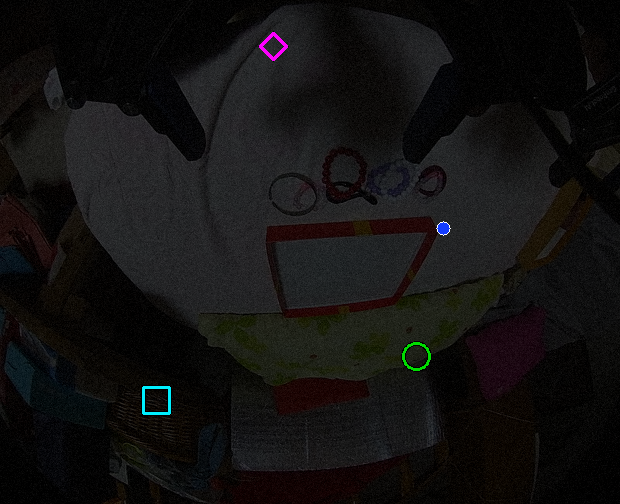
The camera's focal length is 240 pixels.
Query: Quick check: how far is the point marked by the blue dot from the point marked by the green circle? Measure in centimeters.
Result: 44.1 centimeters
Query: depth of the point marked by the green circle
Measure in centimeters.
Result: 58.9 centimeters
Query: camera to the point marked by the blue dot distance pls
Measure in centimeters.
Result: 38.3 centimeters
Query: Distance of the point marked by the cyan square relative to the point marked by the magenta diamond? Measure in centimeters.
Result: 85.2 centimeters
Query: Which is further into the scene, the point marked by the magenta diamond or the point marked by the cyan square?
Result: the point marked by the cyan square
